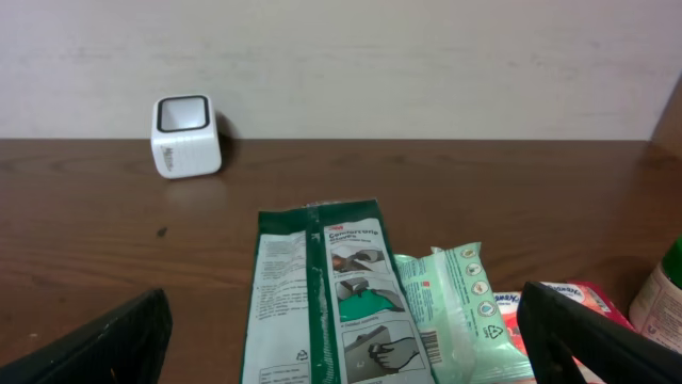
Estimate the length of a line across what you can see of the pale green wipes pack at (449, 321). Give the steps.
Physical span ≈ 5.8 cm
Edge pixels: (420, 332), (496, 304)
Apparent span = √((496 - 420)² + (332 - 304)²) = 81 px
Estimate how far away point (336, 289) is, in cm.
28.6
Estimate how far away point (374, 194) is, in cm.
45.9
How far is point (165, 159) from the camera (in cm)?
47.2
